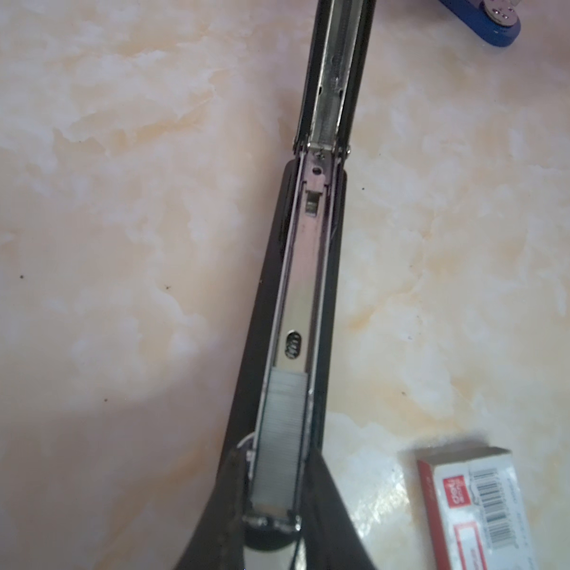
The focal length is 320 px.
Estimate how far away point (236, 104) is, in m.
0.174
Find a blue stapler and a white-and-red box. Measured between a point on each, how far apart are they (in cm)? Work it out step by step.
Blue stapler: pixel (482, 18), depth: about 22.7 cm
White-and-red box: pixel (472, 495), depth: about 12.9 cm
Offset across the image: about 26.6 cm
Depth offset = 22.7 - 12.9 = 9.8 cm
Distance = sqrt(offset across the image^2 + depth offset^2) = sqrt(26.6^2 + 9.8^2) = 28.3 cm
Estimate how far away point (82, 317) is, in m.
0.131
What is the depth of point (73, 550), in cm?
10.9
